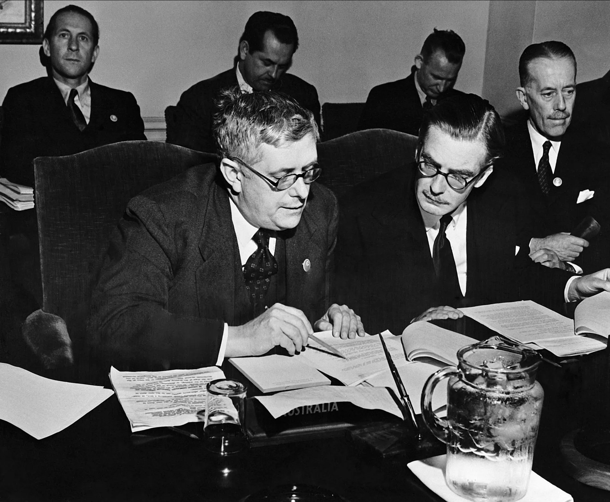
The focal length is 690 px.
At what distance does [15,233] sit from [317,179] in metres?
0.87

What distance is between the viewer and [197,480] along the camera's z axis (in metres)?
0.84

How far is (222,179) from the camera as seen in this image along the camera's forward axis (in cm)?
166

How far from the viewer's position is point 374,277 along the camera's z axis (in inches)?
78.4

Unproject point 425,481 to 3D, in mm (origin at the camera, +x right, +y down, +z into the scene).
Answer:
(148, 282, 842)

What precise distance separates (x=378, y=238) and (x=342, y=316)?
1.82ft

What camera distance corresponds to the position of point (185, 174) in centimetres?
165

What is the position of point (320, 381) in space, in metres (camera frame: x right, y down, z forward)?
(0.03, 0.21, 1.12)

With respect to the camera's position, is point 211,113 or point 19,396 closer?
point 19,396

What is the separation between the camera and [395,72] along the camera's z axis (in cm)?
244

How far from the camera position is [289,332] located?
4.25ft

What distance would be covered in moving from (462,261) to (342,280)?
0.37 m

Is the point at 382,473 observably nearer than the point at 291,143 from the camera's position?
Yes

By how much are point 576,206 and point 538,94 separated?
1.22 ft

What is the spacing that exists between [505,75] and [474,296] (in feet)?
2.53

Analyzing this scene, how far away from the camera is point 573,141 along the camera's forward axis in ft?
6.93

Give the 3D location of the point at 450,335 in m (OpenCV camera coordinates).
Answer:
(0.28, 0.16, 1.32)

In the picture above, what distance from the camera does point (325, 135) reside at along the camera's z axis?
247cm

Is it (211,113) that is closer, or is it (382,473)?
(382,473)

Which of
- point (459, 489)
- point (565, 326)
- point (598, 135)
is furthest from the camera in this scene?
point (598, 135)

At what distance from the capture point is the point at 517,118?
83.4 inches

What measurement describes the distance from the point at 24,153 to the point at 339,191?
0.92m

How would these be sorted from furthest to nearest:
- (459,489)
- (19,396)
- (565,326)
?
(565,326)
(19,396)
(459,489)
